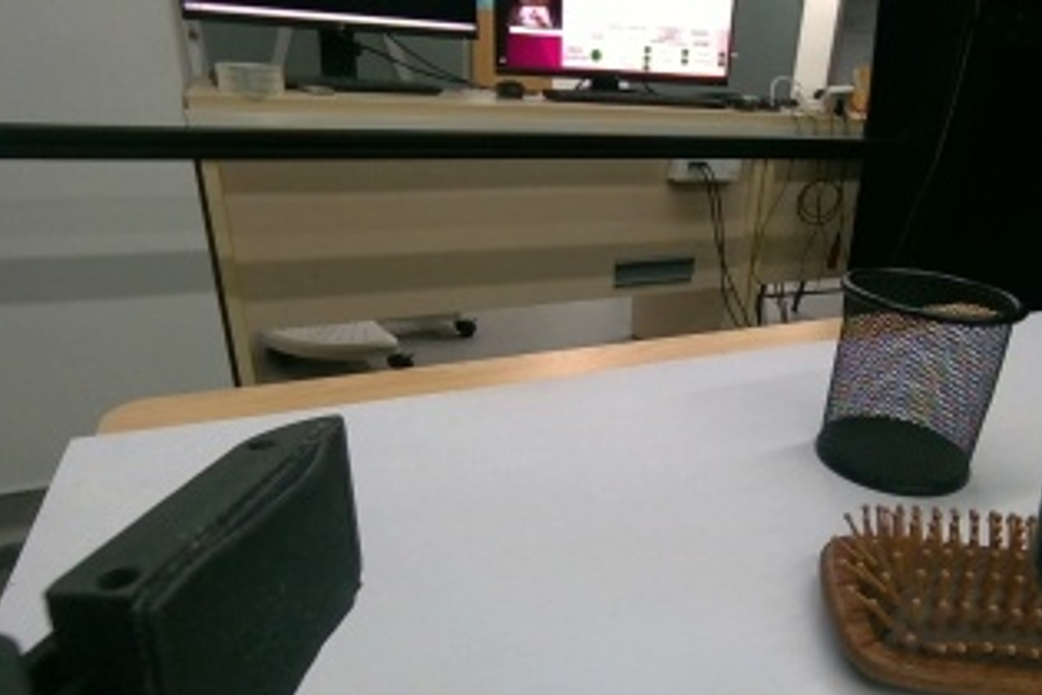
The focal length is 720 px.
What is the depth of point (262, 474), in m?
0.07
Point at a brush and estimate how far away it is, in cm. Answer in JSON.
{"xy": [951, 627], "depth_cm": 24.9}
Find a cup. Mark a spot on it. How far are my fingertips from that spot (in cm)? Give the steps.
Where the fingertips would meet: at (681, 444), depth ~ 11.4 cm
Cup: at (927, 322), depth ~ 33.0 cm
Ahead = object depth - fingertip depth = 33.0 - 11.4 = 21.6 cm
Right of the fingertips ~ 13.2 cm
Down from the fingertips ~ -4.2 cm
Straight-line distance = sqrt(ahead**2 + right**2 + down**2) = sqrt(21.6**2 + 13.2**2 + (-4.2)**2) = 25.7 cm
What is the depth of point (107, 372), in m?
1.26
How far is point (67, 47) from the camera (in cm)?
107.4
